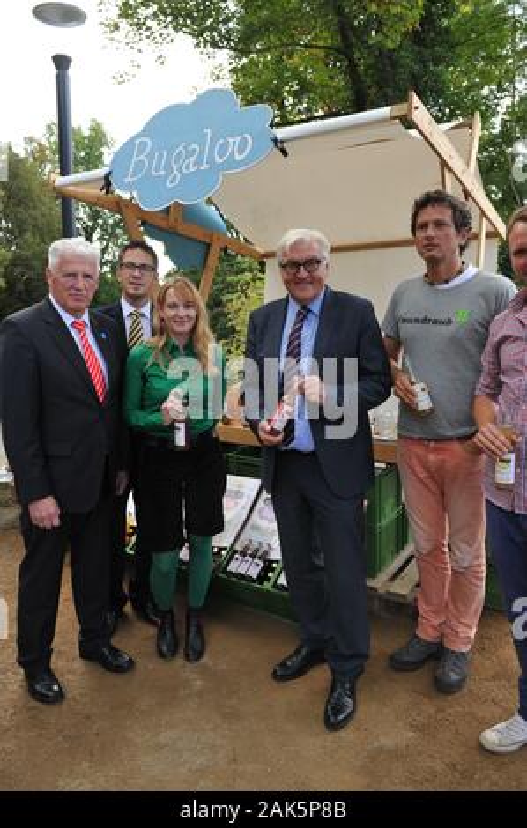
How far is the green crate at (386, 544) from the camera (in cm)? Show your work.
Edges: (369, 517), (369, 577)
Real size ≈ 33.6 cm
Apparent size = 577 - 517 = 60 px
Focal length ≈ 610 px
Depth = focal length × real size / apparent size = 610 × 33.6 / 60 = 341.6 cm
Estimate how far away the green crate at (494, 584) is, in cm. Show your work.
Edges: (490, 562), (490, 610)
Real size ≈ 25.6 cm
Apparent size = 610 - 562 = 48 px
Depth = focal length × real size / apparent size = 610 × 25.6 / 48 = 325.3 cm
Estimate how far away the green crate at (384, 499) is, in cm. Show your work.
Edges: (380, 465), (380, 525)
Real size ≈ 33.4 cm
Apparent size = 525 - 465 = 60 px
Depth = focal length × real size / apparent size = 610 × 33.4 / 60 = 339.6 cm
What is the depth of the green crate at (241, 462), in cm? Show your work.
Edges: (225, 462), (261, 462)
Real size ≈ 22.7 cm
Apparent size = 261 - 225 = 36 px
Depth = focal length × real size / apparent size = 610 × 22.7 / 36 = 384.6 cm
